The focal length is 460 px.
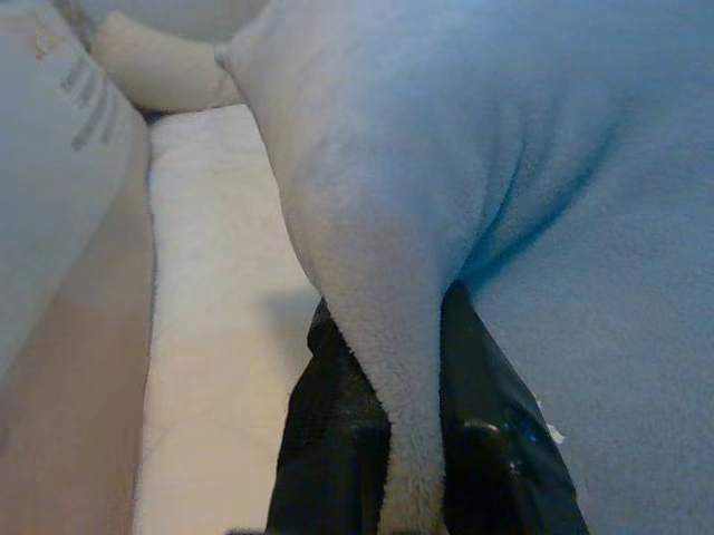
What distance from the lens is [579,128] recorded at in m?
0.107

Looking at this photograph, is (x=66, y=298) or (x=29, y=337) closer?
(x=29, y=337)

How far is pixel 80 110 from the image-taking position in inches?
21.23

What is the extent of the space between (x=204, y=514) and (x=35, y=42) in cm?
54.8

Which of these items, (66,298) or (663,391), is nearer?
(663,391)

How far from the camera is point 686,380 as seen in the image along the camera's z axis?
85mm

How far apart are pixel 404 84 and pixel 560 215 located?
4.8 centimetres

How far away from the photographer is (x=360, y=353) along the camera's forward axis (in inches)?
2.38

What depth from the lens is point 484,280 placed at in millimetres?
101

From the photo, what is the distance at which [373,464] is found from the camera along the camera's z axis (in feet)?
0.183

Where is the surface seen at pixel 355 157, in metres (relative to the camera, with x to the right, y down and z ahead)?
(-0.001, -0.018, 0.075)

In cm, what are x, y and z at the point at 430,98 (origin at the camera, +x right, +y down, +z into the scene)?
(1.4, -3.4, 9.1)

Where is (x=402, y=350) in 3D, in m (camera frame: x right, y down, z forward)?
(0.005, 0.011, 0.061)

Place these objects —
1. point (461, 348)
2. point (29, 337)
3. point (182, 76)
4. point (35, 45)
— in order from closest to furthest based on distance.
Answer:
point (461, 348) → point (29, 337) → point (35, 45) → point (182, 76)

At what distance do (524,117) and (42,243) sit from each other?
0.359 metres

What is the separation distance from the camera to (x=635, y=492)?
0.076 m

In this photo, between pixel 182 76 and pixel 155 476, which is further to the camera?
pixel 182 76

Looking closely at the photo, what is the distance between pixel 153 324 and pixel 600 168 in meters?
0.431

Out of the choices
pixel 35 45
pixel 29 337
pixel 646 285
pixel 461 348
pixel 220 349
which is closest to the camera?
pixel 461 348

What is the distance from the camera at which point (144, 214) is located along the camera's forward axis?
59.2cm

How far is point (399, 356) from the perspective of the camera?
60 millimetres

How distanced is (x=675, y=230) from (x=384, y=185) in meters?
0.079

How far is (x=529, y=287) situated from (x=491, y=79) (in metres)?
0.047
